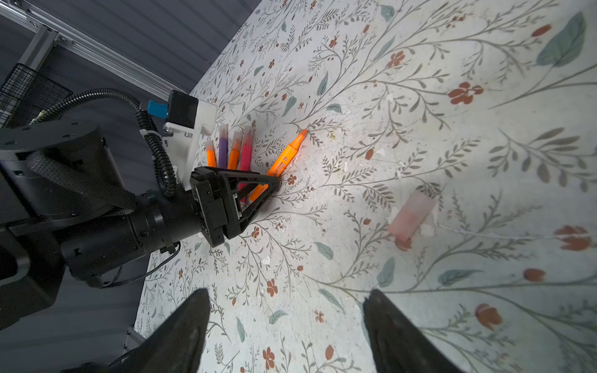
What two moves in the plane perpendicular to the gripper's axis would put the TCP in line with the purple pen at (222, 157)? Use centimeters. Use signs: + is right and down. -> (-12.2, 5.7)
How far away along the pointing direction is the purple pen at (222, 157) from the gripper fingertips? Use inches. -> 12.8
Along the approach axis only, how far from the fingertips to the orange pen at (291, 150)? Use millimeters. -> 196
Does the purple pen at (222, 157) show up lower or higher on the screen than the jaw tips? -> higher
